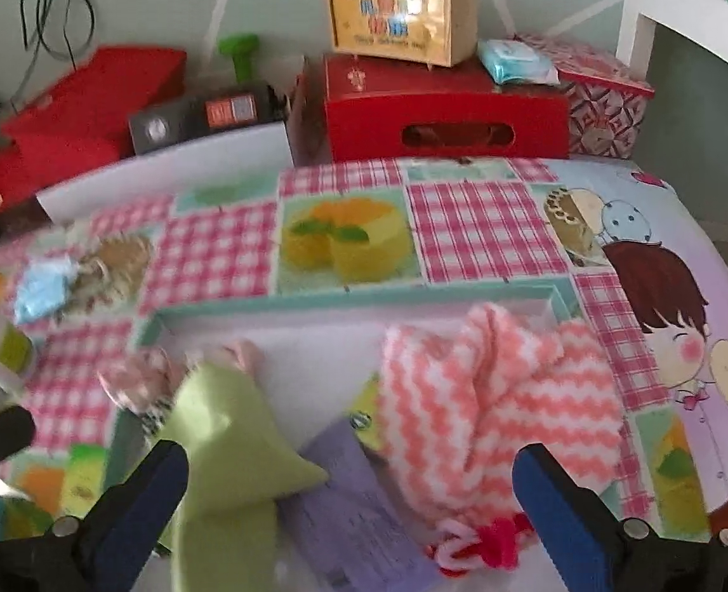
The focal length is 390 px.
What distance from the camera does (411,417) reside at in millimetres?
192

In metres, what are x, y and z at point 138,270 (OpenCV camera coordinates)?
(-0.216, -0.028, 0.331)

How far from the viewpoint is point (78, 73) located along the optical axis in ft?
1.48

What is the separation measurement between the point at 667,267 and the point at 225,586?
41.1cm

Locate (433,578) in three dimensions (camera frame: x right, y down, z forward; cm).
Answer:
(3.5, 13.4, 14.9)

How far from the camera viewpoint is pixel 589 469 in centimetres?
16.6

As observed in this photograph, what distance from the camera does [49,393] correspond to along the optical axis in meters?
0.25

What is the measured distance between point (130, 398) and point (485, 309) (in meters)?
0.23

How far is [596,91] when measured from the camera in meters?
0.46

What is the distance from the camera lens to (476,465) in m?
0.17

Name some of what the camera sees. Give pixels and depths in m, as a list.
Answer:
- purple packet [359, 524]: 0.172 m
- pink-and-white zigzag cloth [499, 397]: 0.194 m
- green cloth [219, 454]: 0.144 m

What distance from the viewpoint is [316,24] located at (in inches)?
22.23

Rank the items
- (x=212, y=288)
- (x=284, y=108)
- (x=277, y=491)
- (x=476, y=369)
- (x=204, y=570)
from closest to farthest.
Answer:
(x=204, y=570) → (x=277, y=491) → (x=476, y=369) → (x=212, y=288) → (x=284, y=108)

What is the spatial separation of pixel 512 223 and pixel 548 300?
0.10m

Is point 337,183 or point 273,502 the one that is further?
point 337,183

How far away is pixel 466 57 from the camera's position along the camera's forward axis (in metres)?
0.49

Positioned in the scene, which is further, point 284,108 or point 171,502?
point 284,108

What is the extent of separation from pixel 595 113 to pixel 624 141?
0.09 meters
